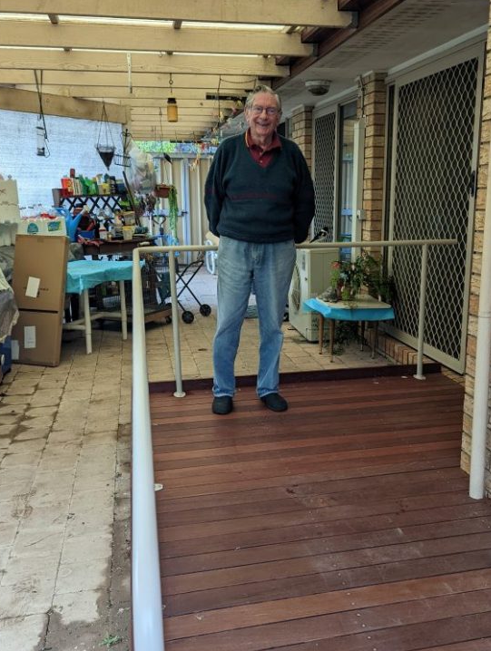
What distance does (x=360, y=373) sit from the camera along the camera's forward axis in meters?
3.86

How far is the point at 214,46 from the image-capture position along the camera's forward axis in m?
4.10

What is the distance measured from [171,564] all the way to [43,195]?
696 centimetres

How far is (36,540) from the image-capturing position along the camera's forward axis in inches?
99.9

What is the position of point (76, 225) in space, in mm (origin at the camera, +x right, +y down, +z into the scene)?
(-1776, -1063, 6403)

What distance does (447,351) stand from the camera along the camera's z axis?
4133mm

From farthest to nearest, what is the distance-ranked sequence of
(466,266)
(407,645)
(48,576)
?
(466,266) → (48,576) → (407,645)

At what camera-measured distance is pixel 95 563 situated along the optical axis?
2361mm

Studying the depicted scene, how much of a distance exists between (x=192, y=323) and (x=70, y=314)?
1269mm

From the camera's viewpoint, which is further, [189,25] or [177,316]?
[189,25]

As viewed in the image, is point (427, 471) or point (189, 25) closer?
point (427, 471)

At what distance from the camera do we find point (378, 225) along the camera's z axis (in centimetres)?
501

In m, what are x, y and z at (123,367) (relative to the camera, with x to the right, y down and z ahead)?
(-1.02, 0.35, 5.09)

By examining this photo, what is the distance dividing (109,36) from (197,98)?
2.60 metres

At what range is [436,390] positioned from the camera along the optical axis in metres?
3.59

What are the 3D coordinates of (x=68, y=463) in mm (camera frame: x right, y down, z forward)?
(-942, 739, 3259)

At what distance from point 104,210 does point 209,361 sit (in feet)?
11.5

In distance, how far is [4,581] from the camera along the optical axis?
7.45 ft

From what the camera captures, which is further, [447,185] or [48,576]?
[447,185]

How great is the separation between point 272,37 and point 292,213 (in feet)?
6.40

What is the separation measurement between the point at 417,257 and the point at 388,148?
98cm

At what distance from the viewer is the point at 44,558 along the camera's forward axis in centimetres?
241

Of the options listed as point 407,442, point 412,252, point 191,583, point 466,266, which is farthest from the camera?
point 412,252
